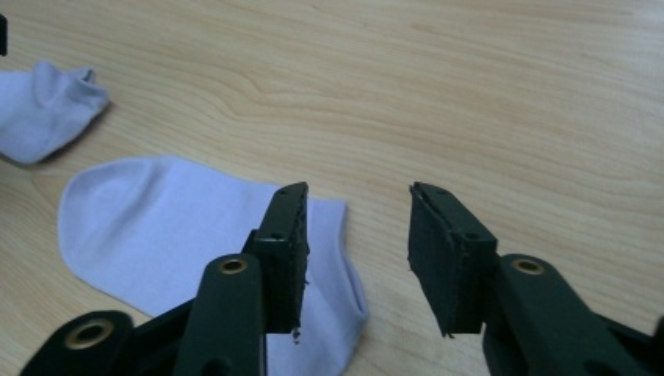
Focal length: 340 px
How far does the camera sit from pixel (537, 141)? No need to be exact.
7 inches
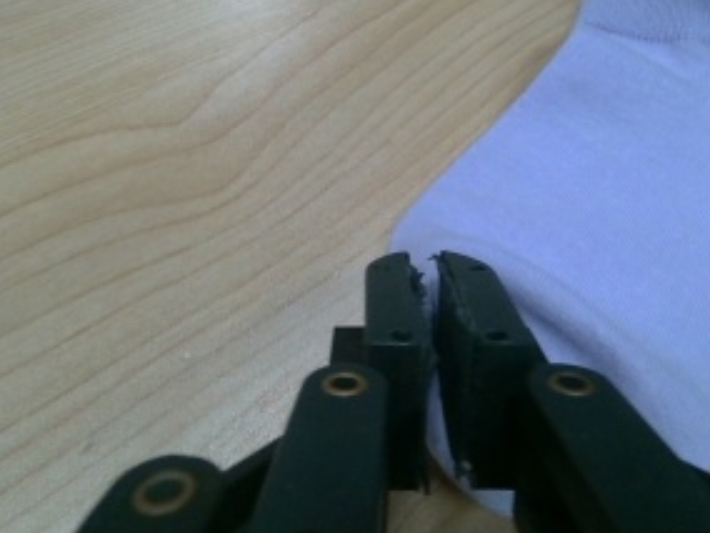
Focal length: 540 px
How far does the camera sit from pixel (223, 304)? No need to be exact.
5 inches
